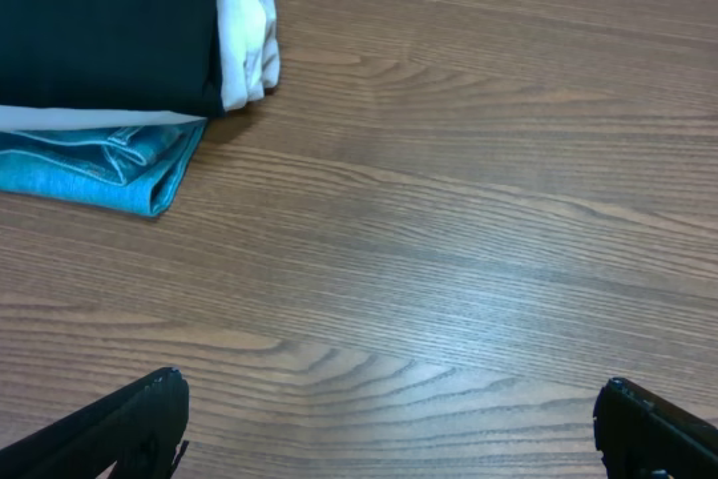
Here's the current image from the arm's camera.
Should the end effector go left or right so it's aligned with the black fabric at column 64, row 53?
Left, no doubt.
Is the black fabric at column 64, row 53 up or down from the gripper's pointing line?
Shift up.
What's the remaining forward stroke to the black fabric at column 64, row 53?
Roughly 21.5 cm ahead of the tips.
